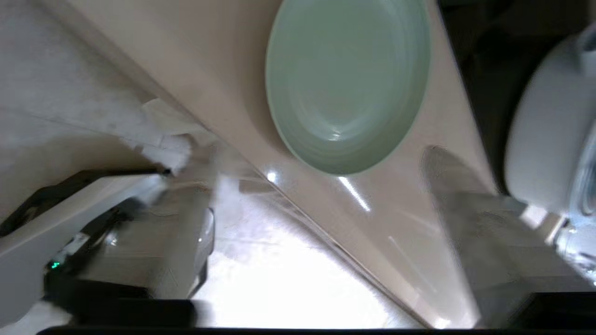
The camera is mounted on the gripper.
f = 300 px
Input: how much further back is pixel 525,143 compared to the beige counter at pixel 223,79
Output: 23 cm
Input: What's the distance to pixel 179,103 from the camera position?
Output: 22 cm
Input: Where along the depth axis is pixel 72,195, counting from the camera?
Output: 81 cm
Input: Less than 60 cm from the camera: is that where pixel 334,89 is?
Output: yes
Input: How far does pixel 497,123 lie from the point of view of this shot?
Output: 49 cm
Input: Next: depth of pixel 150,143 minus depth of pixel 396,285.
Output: 61 cm
